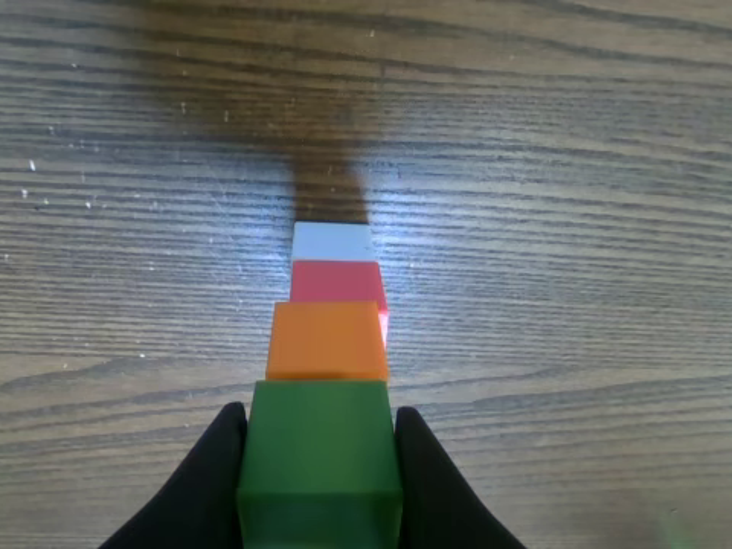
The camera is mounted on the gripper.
Query: how far is it pixel (603, 174) to the green cube seen at (317, 459)
I need it in centimetres.
Result: 13.9
Query: Compute the depth of the green cube seen at (317, 459) in camera coordinates. I need it in centimetres.
Result: 7.8
Query: What depth would a depth sensor at the camera report for pixel (264, 247) in centimetres?
Result: 17.2
